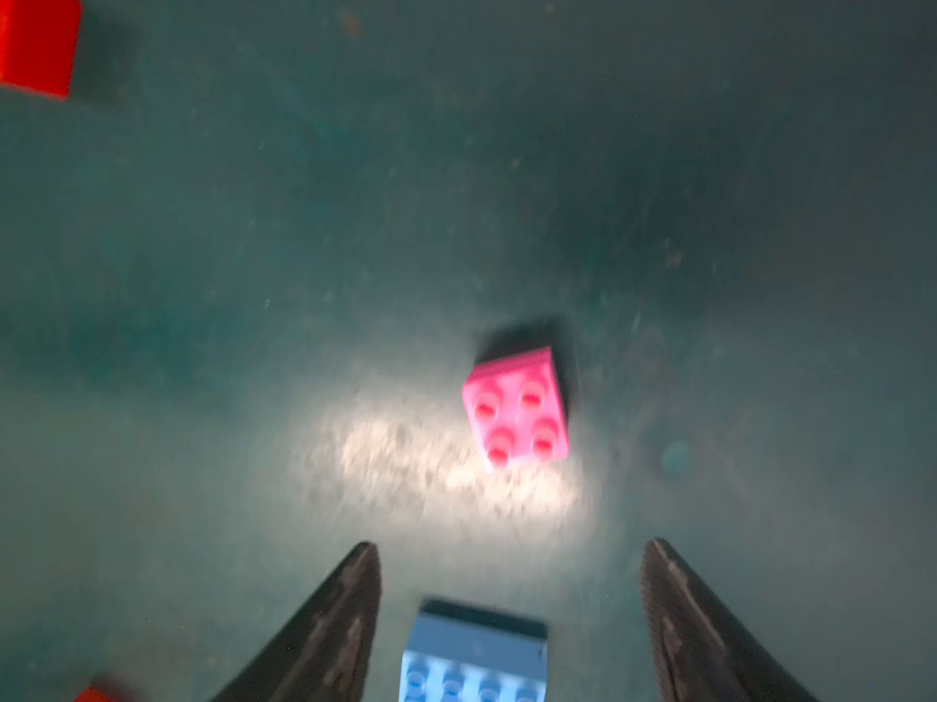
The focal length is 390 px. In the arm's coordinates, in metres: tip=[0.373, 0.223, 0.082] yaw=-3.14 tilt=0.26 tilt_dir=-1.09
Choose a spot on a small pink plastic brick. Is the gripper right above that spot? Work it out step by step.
Small pink plastic brick: pixel (517, 407)
Spot straight below the gripper: (514, 467)
Offset right in the picture ≈ 0.000 m
Offset up in the picture ≈ 0.022 m
Picture right, in the arm's axes = (cos(yaw), sin(yaw)) = (cos(-3.14), sin(-3.14)) = (-1.000, -0.002)
Picture up, in the arm's axes = (-sin(yaw), cos(yaw)) = (0.002, -1.000)
Move = offset right * picture right + offset up * picture up = 0.000 * (-1.000, -0.002) + 0.022 * (0.002, -1.000) = (0.000, -0.022) m
Goal = tip + move = (0.373, 0.223) + (0.000, -0.022) = (0.373, 0.201) m
Length of the move = sqrt(0.000^2 + (-0.022)^2) = 0.022 m
Lined up (within 0.02 m)? 0.022 >= 0.02, so no
